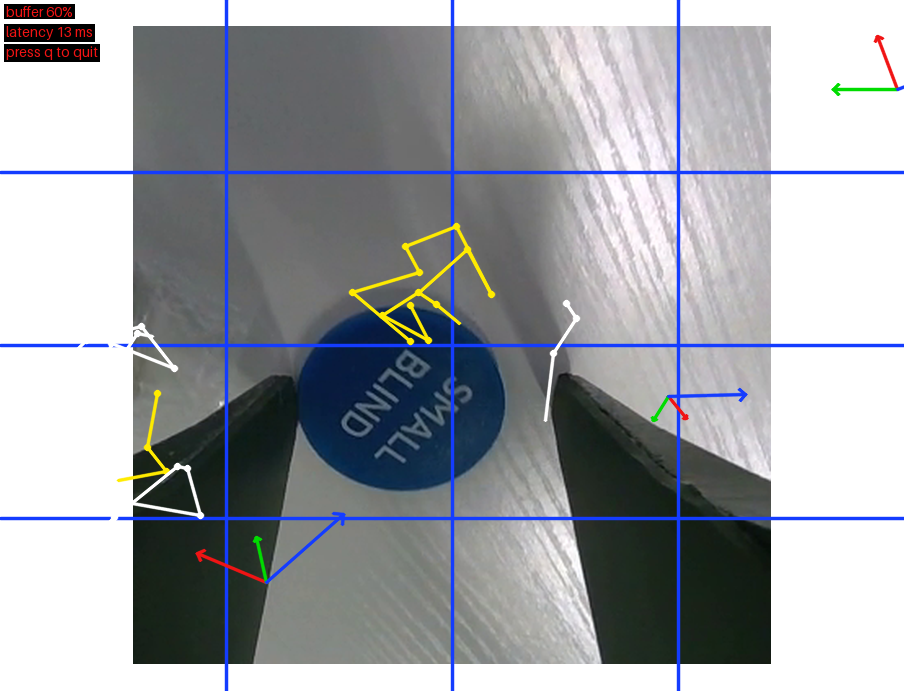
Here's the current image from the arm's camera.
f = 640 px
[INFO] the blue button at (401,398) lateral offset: left 0.5 centimetres
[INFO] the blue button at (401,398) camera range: 14.8 centimetres
